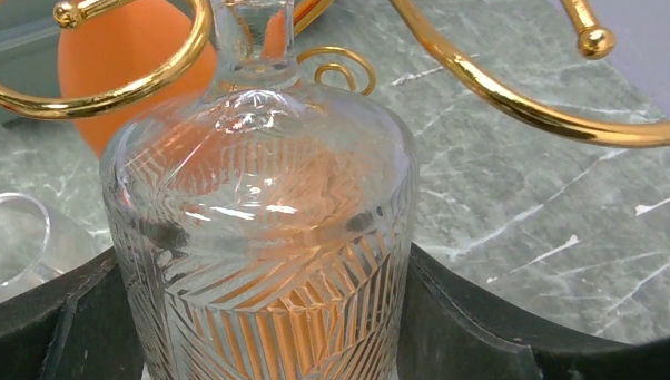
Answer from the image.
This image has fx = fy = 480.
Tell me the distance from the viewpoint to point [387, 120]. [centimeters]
About 10.1 centimeters

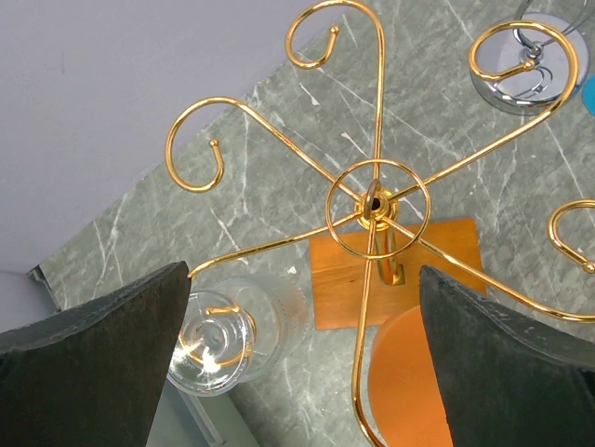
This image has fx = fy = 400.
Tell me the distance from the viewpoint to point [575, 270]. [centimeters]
About 46.5 centimeters

